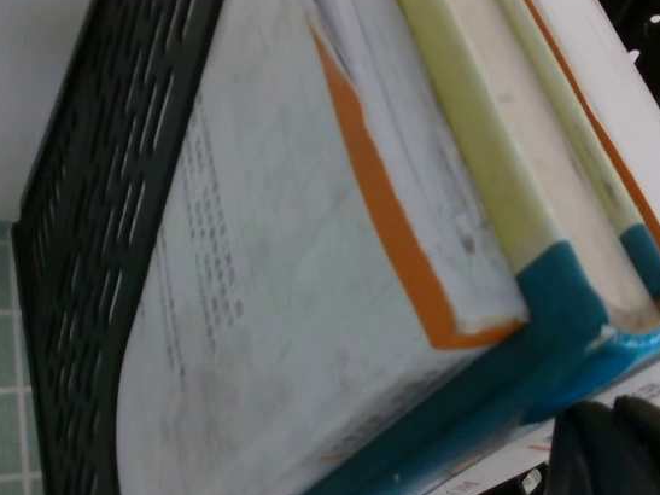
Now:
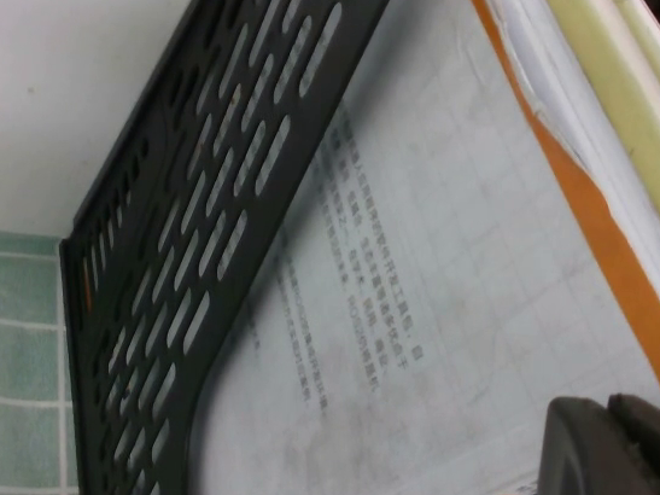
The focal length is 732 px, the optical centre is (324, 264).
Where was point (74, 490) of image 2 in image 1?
[36, 475]
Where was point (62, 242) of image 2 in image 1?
[12, 226]
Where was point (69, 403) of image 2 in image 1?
[28, 388]
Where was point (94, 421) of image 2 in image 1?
[51, 404]
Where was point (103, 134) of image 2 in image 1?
[36, 109]
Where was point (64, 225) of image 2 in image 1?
[12, 208]
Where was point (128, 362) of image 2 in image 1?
[70, 343]
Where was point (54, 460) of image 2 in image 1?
[15, 446]
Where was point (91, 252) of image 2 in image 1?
[37, 234]
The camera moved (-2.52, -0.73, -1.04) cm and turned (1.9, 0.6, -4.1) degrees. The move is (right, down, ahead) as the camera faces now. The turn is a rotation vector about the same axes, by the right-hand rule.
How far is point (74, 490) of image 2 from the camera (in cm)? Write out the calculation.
Same point in image 1: (36, 475)
Lens distortion: small
Corrected for the turn = (36, 475) rotated by (-1.9, -0.6, 4.1) degrees = (9, 481)
Shift in x = 9 - 74 = -65 px
Pixels from centre = 9 - 324 = -315 px
Depth = (focal length * move right - pixels from centre * move ahead) / shift = (732 * (-2.52) - (-315) * (-1.04)) / (-65) = (-1844.64 - 327.6) / (-65) = -2172.24 / (-65) = 33.4 cm
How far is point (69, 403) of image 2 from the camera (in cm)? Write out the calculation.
Same point in image 1: (28, 388)
Lens distortion: small
Corrected for the turn = (28, 388) rotated by (-1.9, -0.6, 4.1) degrees = (8, 392)
Shift in x = 8 - 69 = -61 px
Pixels from centre = 8 - 324 = -316 px
Depth = (focal length * move right - pixels from centre * move ahead) / shift = (732 * (-2.52) - (-316) * (-1.04)) / (-61) = (-1844.64 - 328.64) / (-61) = -2173.28 / (-61) = 35.6 cm
